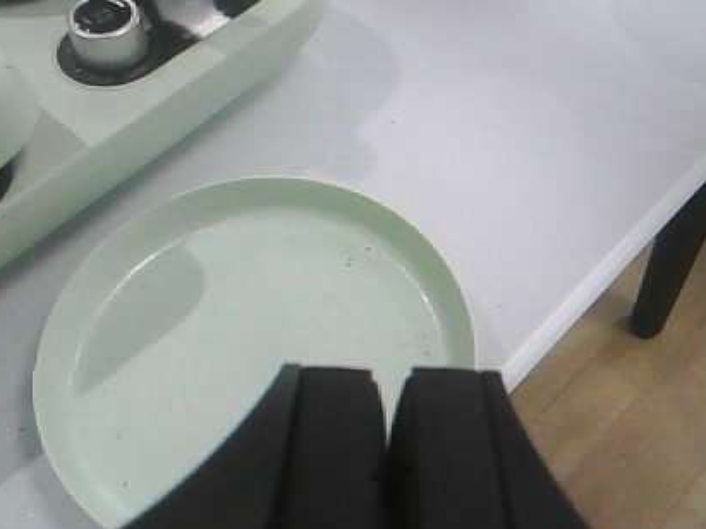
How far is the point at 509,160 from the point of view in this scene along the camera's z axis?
0.448 meters

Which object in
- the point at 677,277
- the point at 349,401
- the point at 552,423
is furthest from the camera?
the point at 552,423

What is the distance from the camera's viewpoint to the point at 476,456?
0.094 metres

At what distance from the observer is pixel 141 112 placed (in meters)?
0.387

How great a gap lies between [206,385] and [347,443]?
0.923ft

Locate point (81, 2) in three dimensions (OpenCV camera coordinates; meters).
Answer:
(-0.125, -0.121, 0.395)

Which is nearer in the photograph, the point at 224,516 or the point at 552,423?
the point at 224,516

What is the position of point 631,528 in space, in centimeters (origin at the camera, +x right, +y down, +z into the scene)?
(38.5, 36.4, 116.6)

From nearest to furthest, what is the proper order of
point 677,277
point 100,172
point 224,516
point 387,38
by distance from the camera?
1. point 224,516
2. point 100,172
3. point 387,38
4. point 677,277

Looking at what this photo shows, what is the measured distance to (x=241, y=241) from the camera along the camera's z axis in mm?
411

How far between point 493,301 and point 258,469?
32.0cm

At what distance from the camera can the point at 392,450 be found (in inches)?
4.13

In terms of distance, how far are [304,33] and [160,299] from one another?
16.3 centimetres

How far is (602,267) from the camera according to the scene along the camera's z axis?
16.10 inches

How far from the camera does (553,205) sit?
43.1cm

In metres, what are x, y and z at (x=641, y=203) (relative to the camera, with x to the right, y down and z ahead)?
(0.150, -0.032, 0.430)

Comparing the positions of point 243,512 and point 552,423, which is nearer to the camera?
point 243,512

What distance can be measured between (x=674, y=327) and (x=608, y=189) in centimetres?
98.5

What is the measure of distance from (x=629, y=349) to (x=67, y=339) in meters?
1.098

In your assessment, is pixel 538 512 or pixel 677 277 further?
pixel 677 277

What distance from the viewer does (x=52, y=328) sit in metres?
0.367

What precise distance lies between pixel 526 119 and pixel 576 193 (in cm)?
5.6

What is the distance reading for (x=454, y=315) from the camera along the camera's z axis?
1.238ft
